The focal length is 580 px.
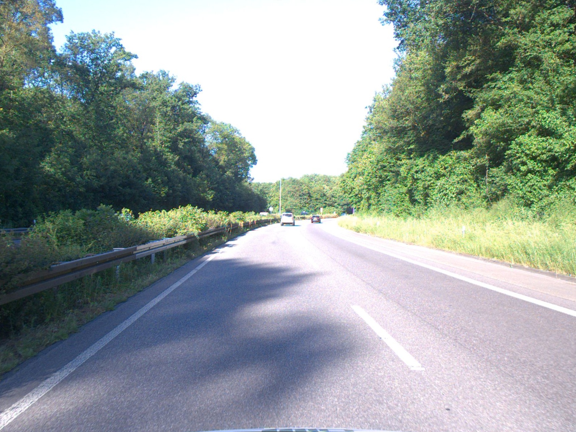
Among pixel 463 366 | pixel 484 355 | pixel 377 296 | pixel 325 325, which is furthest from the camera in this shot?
pixel 377 296

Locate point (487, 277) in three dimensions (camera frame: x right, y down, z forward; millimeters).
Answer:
(5204, 1520, 15303)

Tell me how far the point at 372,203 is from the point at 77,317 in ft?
234

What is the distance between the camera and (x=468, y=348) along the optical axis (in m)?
6.82

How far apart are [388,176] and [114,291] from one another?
5541 cm

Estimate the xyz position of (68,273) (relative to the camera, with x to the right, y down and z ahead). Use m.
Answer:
(-3.39, 0.85, 8.94)

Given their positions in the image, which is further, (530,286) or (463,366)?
(530,286)

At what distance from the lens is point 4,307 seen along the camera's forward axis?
289 inches

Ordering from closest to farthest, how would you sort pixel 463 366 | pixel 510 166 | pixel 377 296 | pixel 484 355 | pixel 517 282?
pixel 463 366 < pixel 484 355 < pixel 377 296 < pixel 517 282 < pixel 510 166

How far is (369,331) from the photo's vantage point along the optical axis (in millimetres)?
7809

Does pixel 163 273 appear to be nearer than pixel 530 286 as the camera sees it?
No

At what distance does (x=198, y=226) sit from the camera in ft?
80.0

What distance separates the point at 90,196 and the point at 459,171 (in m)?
39.7

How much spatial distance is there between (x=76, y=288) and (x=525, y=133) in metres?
23.4

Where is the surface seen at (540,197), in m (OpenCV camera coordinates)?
(11.37, -0.79, 26.44)

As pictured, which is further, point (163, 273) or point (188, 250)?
point (188, 250)

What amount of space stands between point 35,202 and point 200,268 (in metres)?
40.4

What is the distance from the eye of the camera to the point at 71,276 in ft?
29.1

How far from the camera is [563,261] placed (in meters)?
16.6

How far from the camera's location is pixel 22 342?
6.51 meters

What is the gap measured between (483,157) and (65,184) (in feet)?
132

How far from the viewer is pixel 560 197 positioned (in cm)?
2445

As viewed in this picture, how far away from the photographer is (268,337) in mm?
7257
